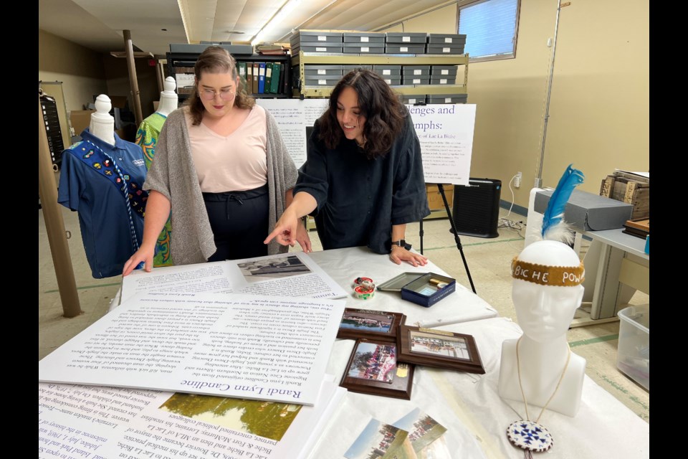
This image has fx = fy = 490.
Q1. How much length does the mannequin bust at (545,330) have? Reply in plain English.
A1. Probably 34.9cm.

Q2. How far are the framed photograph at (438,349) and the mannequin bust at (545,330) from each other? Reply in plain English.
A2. Estimated: 25.5cm.

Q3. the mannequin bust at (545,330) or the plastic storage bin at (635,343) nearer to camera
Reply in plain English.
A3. The mannequin bust is closer.

